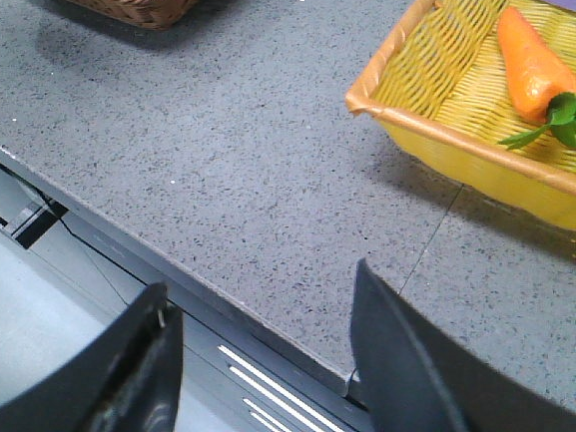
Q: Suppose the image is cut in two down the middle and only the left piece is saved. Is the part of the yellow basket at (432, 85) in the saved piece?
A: No
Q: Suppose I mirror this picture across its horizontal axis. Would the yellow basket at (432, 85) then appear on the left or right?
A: Right
